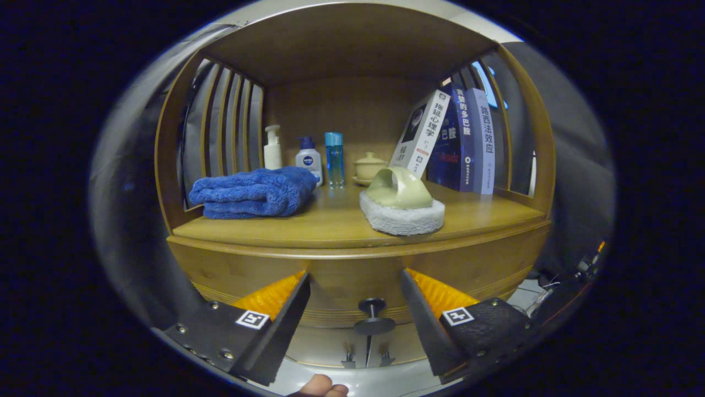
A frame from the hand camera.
the depth at the blue bottle at 334,160?
1) 4 inches 2) 30 inches 3) 8 inches 4) 15 inches
=> 4
Does the blue cap at 307,143 or the surface at 412,156 sit farther from the camera?
1) the blue cap at 307,143 2) the surface at 412,156
=> 1
What is the depth value of the lidded cup at 369,167?
1) 7 inches 2) 14 inches
=> 2
which one is more distant the folded blue towel at 253,192 or the white pump bottle at 272,148
1) the folded blue towel 2) the white pump bottle
=> 2
distance camera the surface at 341,154
1) 69 inches 2) 15 inches 3) 32 inches
=> 2
Report the depth value at the surface at 453,208.
1) 9 inches 2) 32 inches 3) 17 inches
=> 1
At what distance from the camera does the surface at 210,143 appear?
1) 4 inches 2) 9 inches
=> 2
